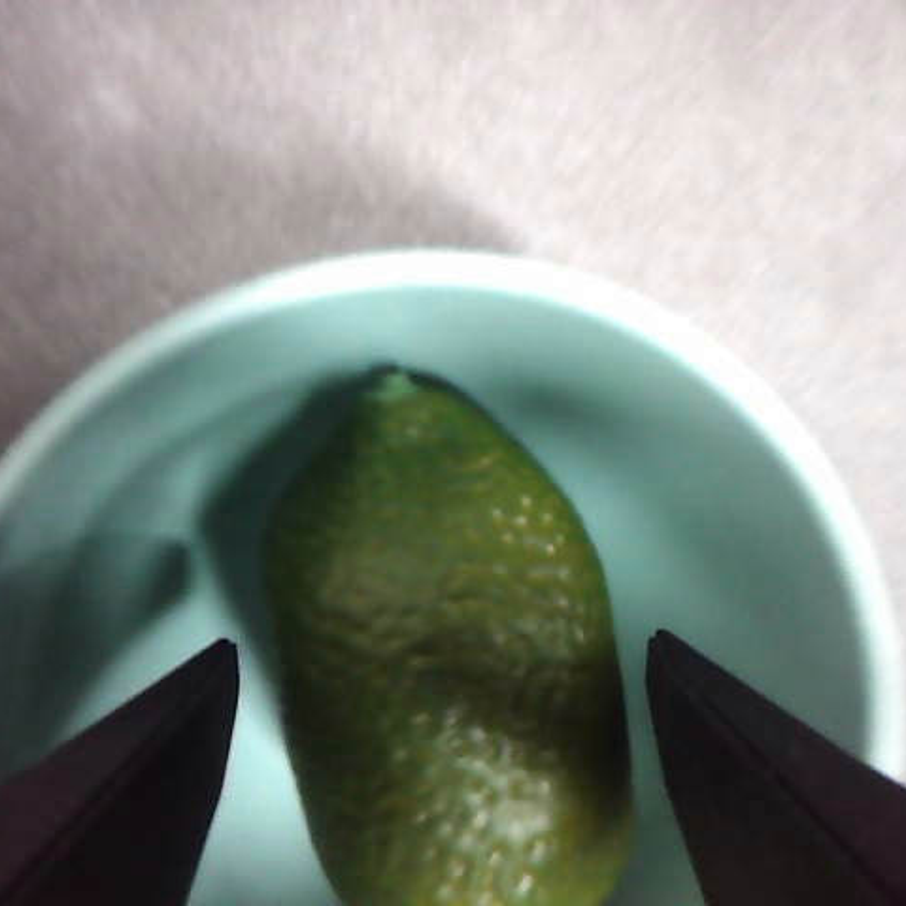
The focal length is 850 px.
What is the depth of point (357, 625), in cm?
10.9
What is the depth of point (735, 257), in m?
0.169
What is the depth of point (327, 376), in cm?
12.7
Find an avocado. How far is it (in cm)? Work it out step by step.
Location: (453, 640)
Endpoints: (277, 664), (612, 622)
Apparent span = sqrt((612 - 277)**2 + (664 - 622)**2) = 338 px
Physical span ~ 4.6 cm
Distance from the camera = focal length * physical span / apparent span = 850 * 4.6 / 338 = 11.6 cm
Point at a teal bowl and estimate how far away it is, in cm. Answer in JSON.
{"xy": [57, 427], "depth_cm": 9.9}
